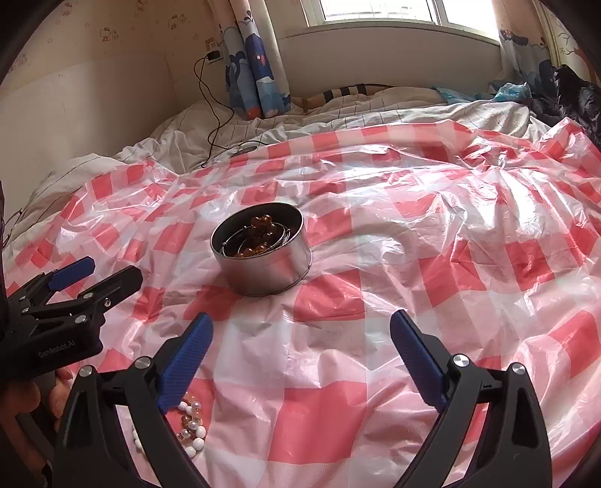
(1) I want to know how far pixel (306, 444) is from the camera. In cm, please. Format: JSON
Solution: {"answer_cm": 9.7}
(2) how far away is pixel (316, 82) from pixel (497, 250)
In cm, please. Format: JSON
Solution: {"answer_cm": 100.6}
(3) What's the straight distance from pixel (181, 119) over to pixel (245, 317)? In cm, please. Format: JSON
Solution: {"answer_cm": 86.6}
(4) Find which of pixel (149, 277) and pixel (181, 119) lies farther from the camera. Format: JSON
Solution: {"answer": "pixel (181, 119)"}
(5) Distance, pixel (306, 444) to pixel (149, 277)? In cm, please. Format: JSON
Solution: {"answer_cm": 27.9}
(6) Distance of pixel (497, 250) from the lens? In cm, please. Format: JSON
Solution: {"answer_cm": 16.4}
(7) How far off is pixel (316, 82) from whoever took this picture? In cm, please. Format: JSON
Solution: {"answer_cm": 82.1}
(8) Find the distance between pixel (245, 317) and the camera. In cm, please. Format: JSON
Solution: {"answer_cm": 18.7}
